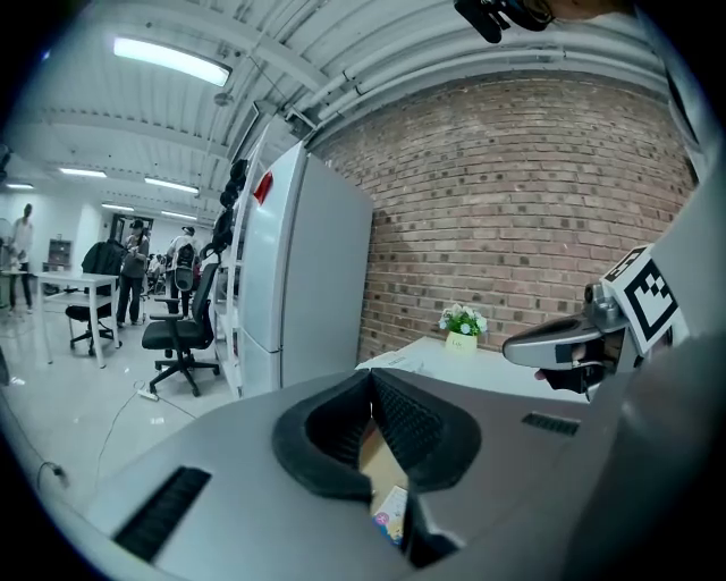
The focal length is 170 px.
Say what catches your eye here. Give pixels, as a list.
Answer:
- colourful packet [388, 515]

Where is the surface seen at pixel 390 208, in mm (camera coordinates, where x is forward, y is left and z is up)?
(982, -161, 491)

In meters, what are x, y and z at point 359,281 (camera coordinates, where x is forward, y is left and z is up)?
(0.944, 0.029, 0.036)

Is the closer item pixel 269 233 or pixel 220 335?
pixel 269 233

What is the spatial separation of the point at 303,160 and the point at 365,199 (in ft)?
1.393

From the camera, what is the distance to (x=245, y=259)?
2.542 feet

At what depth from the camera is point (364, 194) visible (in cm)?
90.0

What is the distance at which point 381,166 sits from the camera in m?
1.032

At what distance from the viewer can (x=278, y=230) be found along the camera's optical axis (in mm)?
567

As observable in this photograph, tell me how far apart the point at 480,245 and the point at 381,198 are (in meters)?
0.666

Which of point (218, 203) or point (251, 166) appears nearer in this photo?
point (251, 166)

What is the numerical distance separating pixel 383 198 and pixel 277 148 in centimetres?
85.9

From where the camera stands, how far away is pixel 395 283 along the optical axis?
0.944 meters

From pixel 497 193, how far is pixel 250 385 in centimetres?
156.5

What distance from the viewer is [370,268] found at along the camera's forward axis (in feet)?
3.460

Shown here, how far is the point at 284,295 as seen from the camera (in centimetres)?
60.5

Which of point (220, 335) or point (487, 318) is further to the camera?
point (220, 335)

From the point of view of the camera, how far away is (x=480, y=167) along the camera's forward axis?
2.158 ft
